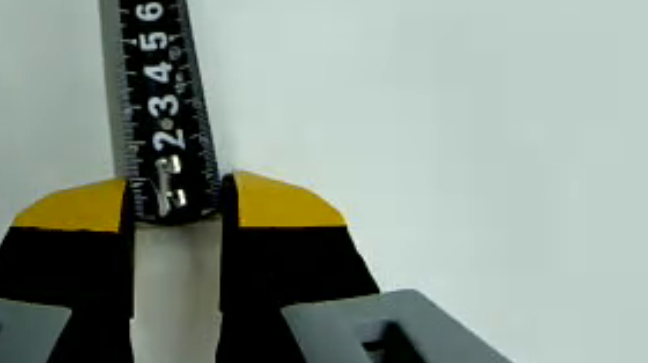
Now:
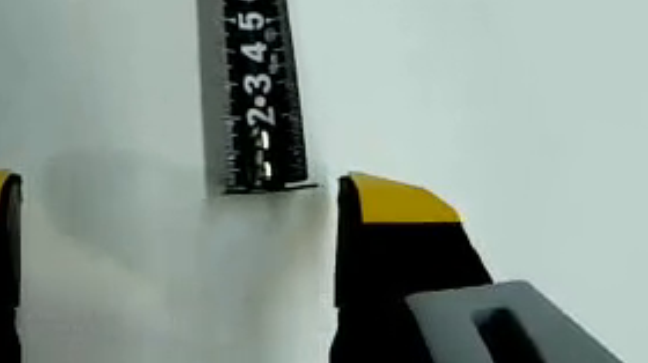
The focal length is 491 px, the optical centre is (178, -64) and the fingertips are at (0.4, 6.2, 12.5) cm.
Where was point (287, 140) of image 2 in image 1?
[199, 163]
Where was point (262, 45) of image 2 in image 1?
[167, 64]
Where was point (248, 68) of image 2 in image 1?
[152, 89]
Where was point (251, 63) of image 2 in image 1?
[155, 84]
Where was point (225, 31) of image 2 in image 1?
[125, 52]
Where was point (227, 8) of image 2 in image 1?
[127, 29]
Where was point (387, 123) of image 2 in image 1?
[321, 140]
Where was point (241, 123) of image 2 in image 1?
[147, 148]
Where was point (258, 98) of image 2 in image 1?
[164, 120]
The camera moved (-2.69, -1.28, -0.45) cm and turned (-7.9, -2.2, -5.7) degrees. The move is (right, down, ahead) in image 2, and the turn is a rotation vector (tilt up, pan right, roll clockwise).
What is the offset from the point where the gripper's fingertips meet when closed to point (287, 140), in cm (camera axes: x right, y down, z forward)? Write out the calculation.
In image 1: (199, 163)
Lens distortion: too large to triangulate
Estimated depth: about 13.1 cm
Right of the camera: about 3.2 cm
Down from the camera: about 5.9 cm
From the fingertips = (right, down, depth) - fingertips = (3.2, 5.9, 13.1) - (0.4, 6.2, 12.5) = (2.8, -0.3, 0.6) cm
Between the fingers? maybe
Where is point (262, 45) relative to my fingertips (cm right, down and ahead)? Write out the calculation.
In image 1: (167, 64)
Lens distortion: small
With the camera's turn undone = (167, 64) rotated by (7.9, 2.2, 5.7) degrees = (177, -7)
Shift in x = 177 - 262 = -85 px
Pixels from centre = 177 - 178 = -1 px
Depth = (focal length * move right - pixels from centre * move ahead) / shift = (491 * (-2.69) - (-1) * (-0.45)) / (-85) = (-1320.79 - 0.45) / (-85) = -1321.24 / (-85) = 15.5 cm
Right of the camera = (x - centre x) * depth / focal length = (262 - 178) * 15.5 / 491 = 2.7 cm
Down from the camera = (y - centre y) * depth / focal length = (45 - (-64)) * 15.5 / 491 = 3.4 cm
From the fingertips = (right, down, depth) - fingertips = (2.7, 3.4, 15.5) - (0.4, 6.2, 12.5) = (2.3, -2.8, 3.0) cm
Between the fingers? no
